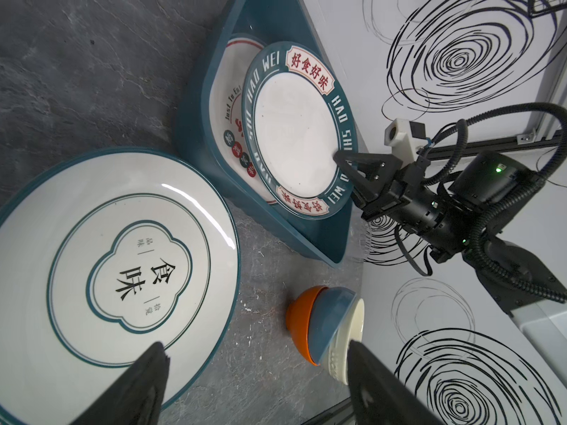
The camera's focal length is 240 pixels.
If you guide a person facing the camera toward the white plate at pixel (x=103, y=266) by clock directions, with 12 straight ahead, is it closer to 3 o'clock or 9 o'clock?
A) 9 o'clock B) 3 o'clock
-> B
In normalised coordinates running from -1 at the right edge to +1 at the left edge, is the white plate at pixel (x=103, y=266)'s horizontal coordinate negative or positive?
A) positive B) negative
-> A
